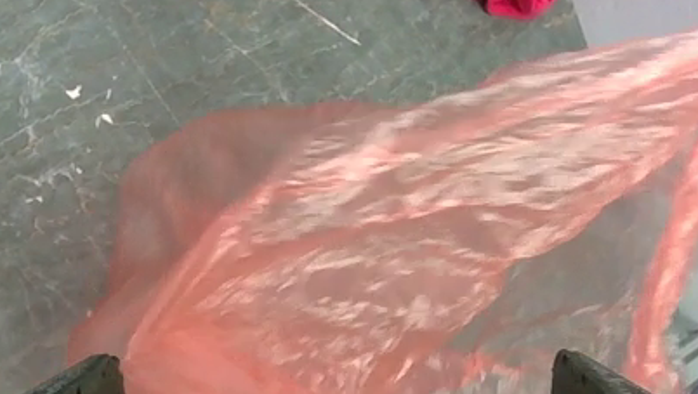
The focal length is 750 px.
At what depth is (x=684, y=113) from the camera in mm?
250

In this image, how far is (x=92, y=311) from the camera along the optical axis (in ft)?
1.462

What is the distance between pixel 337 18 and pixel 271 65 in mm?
89

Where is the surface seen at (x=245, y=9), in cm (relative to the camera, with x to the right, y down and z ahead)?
(-7.8, -14.1, 58.4)

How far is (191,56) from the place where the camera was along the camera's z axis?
0.542m

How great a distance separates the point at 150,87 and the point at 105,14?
0.055 meters

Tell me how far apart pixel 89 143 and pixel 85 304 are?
0.103 m

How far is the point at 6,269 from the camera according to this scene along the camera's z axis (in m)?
0.424

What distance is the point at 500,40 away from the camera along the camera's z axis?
0.770 m

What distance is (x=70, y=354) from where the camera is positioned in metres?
0.424

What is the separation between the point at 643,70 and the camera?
0.244 meters

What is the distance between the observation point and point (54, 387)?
0.115 metres

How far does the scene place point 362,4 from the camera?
0.662 meters

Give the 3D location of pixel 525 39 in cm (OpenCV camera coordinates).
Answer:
(18.2, -16.2, 79.7)

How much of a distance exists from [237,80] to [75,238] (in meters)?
0.174

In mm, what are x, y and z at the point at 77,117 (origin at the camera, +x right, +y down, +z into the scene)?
(-171, -50, 477)
